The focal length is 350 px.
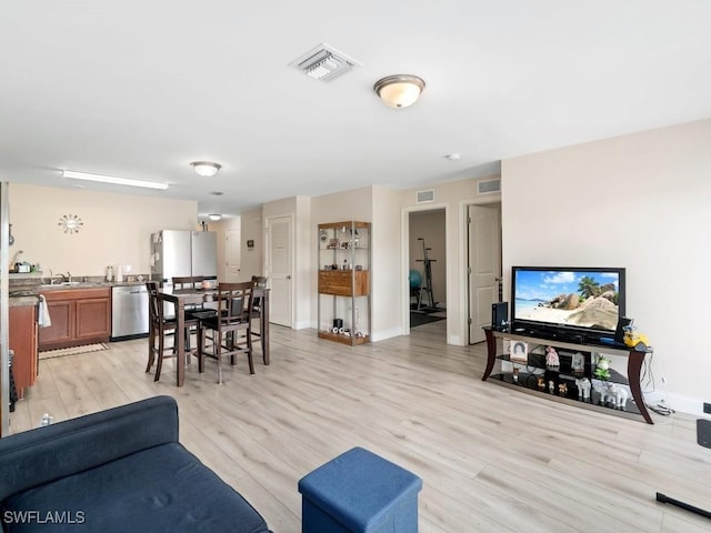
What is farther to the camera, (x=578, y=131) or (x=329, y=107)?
(x=578, y=131)

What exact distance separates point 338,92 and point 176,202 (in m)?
5.37

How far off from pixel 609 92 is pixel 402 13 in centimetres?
170

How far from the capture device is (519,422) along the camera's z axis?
109 inches

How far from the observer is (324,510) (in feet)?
4.15

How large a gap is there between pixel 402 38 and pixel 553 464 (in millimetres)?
2646

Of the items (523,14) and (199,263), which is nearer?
(523,14)

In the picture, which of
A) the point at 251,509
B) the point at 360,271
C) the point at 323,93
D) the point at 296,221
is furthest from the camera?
the point at 296,221

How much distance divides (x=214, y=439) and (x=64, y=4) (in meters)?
2.61

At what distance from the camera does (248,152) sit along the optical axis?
12.3 feet

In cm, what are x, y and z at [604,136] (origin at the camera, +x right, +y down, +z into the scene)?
(228, -119, 320)

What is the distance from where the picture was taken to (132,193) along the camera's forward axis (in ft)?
19.7

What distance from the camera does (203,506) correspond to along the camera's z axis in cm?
120

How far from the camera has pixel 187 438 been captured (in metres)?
2.52

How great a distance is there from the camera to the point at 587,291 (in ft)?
10.5

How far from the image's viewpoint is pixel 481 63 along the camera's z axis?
205cm

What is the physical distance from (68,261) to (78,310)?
38.9 inches

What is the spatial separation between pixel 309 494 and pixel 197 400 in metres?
2.30

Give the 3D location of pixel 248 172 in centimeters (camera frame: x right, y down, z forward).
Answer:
(-141, -124, 462)

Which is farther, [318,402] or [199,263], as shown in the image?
[199,263]

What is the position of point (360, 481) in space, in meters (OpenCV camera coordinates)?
(0.02, 0.83, 1.35)

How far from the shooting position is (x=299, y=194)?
6223mm

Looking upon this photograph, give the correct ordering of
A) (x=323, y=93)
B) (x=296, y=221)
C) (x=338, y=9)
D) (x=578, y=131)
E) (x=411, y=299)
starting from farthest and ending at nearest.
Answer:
(x=411, y=299) > (x=296, y=221) > (x=578, y=131) > (x=323, y=93) > (x=338, y=9)
